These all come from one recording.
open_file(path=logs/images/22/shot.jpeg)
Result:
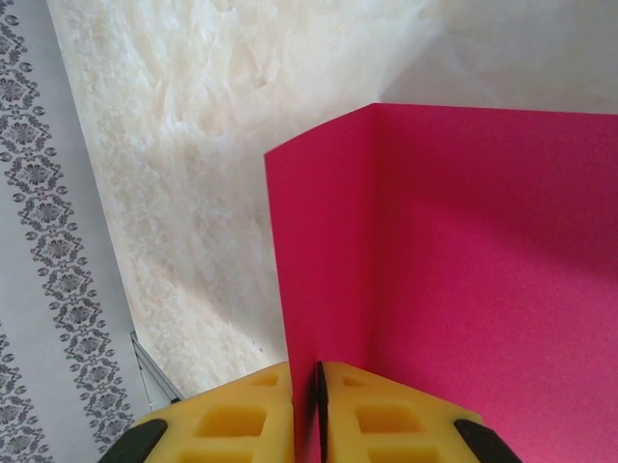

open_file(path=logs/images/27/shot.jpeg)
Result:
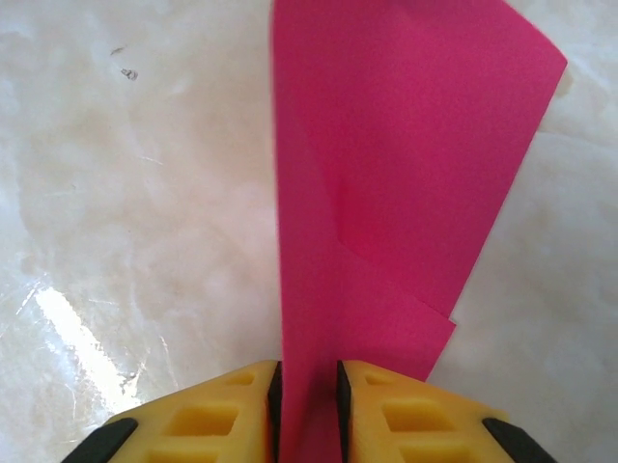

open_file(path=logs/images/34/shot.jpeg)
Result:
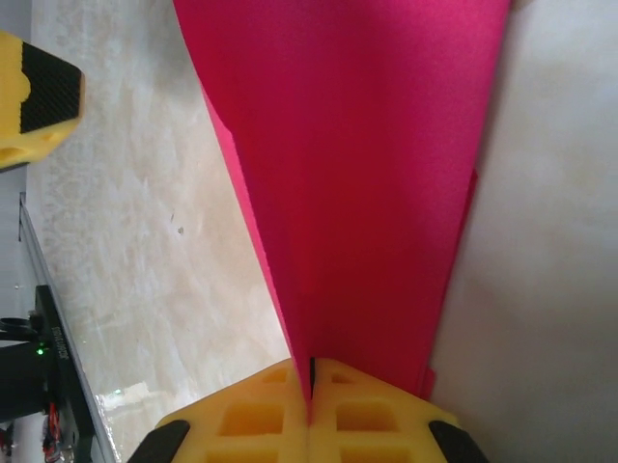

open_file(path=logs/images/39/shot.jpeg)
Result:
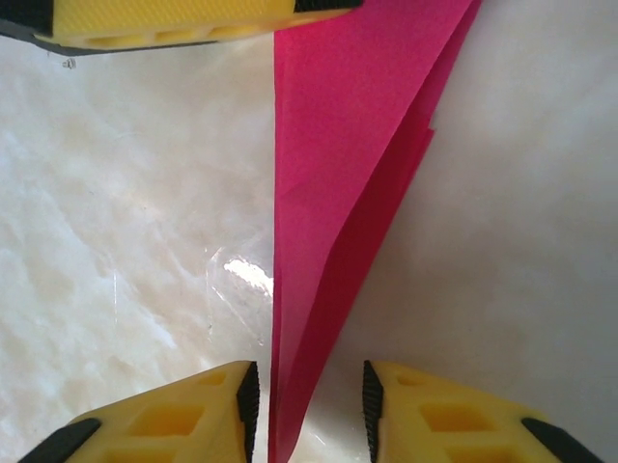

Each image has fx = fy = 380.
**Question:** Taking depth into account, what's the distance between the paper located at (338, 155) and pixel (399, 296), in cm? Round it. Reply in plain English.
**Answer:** About 4 centimetres apart.

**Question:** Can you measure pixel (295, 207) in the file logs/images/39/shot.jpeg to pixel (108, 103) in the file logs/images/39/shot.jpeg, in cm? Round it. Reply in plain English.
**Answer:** approx 7 centimetres

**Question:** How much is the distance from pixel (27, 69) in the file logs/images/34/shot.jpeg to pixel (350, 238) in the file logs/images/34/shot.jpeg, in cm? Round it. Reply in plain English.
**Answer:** Best guess: 10 centimetres.

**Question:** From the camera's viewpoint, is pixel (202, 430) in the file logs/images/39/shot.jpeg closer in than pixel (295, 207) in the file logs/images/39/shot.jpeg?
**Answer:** yes

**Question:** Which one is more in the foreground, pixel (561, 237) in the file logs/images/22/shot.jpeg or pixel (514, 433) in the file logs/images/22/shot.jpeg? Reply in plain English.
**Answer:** pixel (561, 237) in the file logs/images/22/shot.jpeg

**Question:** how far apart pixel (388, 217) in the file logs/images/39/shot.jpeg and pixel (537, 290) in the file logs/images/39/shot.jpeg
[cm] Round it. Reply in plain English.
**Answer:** They're about 3 centimetres apart.

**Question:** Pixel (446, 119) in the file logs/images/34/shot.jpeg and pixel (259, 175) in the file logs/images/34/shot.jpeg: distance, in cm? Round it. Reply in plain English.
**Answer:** Just about 4 centimetres.

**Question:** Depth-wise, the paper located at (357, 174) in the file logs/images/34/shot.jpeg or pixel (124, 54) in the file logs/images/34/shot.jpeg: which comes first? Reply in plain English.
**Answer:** the paper located at (357, 174) in the file logs/images/34/shot.jpeg

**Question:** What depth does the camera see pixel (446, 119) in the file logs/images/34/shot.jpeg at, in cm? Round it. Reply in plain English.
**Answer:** It's 7 centimetres away.

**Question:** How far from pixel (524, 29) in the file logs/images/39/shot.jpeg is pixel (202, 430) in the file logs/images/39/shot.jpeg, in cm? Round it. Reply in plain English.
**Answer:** That's roughly 10 centimetres.

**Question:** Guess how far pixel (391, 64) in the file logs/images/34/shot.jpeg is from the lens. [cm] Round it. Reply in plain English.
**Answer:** I'd estimate 7 centimetres.

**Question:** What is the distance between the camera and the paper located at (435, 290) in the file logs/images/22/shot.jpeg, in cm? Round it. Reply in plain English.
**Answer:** The camera is 13 centimetres from the paper located at (435, 290) in the file logs/images/22/shot.jpeg.

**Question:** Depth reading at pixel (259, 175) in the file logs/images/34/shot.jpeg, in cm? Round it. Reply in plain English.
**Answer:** Its depth is about 9 centimetres.

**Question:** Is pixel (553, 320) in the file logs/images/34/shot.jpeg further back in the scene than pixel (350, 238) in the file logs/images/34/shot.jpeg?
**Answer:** no

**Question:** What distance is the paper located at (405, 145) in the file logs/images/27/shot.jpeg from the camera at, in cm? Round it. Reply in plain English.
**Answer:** Roughly 12 centimetres.

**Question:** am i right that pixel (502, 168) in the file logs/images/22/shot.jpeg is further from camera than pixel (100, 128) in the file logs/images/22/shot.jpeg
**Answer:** no

